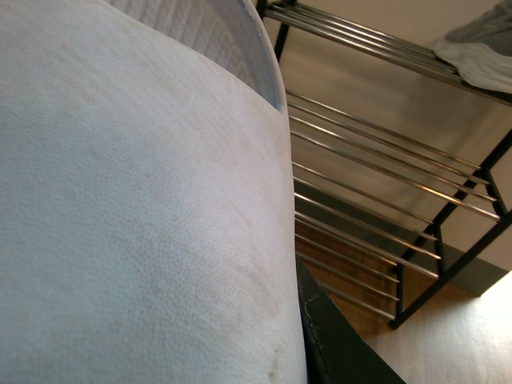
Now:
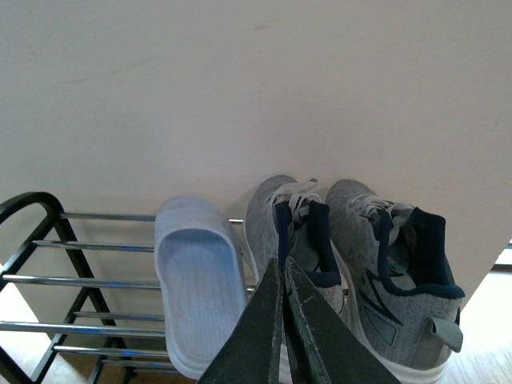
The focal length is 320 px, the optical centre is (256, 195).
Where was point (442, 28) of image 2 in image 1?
out of view
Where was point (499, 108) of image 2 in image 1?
out of view
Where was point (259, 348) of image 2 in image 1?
on the gripper
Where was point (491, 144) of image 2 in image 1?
out of view
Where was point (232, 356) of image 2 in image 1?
on the gripper
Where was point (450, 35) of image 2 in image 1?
out of view
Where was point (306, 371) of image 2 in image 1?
on the gripper
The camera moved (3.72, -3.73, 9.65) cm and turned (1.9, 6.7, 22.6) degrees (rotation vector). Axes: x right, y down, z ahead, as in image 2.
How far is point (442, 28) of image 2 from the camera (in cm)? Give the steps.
Match in image 1: out of view, so can't triangulate
Estimated depth ≈ 35.0 cm
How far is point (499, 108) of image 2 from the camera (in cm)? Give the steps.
Match in image 1: out of view, so can't triangulate
Estimated depth ≈ 40.1 cm
